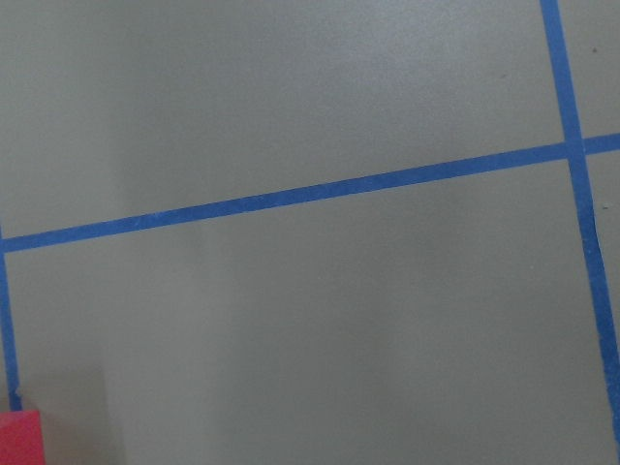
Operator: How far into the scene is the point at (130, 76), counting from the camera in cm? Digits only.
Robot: 31.1
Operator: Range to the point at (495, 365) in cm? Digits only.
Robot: 27.5
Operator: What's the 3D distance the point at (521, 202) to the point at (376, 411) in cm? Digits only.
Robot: 15.9
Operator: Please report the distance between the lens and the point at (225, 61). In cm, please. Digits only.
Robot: 30.2
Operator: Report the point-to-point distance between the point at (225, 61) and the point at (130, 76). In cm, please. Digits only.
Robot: 6.9
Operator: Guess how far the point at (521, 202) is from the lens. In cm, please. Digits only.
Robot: 27.5
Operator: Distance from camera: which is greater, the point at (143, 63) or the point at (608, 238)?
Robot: point at (143, 63)
